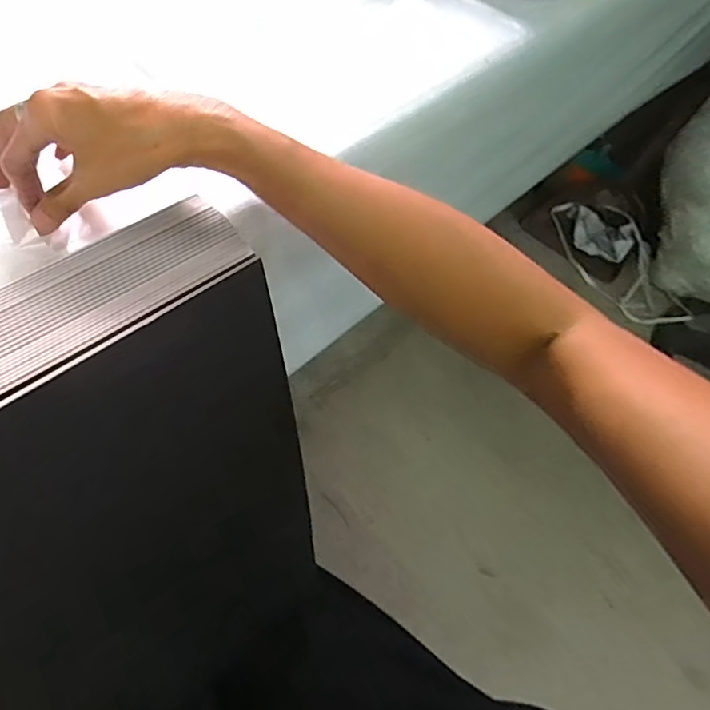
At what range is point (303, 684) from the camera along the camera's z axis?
51.9 centimetres

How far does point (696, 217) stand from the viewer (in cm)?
144.6

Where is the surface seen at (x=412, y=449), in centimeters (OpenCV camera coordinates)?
(9.2, 17.9, 124.3)

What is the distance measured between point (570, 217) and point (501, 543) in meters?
0.851

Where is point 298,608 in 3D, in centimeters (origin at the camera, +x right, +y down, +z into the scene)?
(-6.0, 21.9, 54.0)

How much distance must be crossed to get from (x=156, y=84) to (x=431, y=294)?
0.567 metres

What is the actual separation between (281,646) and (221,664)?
0.054m

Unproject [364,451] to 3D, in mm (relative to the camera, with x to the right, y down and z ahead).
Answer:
(-2, 178, 1182)

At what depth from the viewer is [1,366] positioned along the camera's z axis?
22.6 cm

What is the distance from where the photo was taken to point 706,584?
27.4 cm

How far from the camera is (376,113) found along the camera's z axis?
65.0 cm

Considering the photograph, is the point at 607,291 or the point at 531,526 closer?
the point at 531,526

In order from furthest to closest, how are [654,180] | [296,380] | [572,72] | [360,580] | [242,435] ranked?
[654,180], [296,380], [360,580], [572,72], [242,435]

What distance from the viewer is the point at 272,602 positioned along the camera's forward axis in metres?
0.538

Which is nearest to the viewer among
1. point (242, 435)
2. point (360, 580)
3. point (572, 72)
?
point (242, 435)

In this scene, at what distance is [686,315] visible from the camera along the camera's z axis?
1.498 metres

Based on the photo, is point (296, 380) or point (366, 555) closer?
point (366, 555)

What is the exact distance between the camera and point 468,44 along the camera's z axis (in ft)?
1.750

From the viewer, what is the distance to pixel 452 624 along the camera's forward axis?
1.084 metres

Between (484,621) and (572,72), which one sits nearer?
(572,72)

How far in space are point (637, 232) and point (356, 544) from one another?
1048mm

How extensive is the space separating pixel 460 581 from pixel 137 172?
100.9 cm

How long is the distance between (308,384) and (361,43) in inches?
30.06
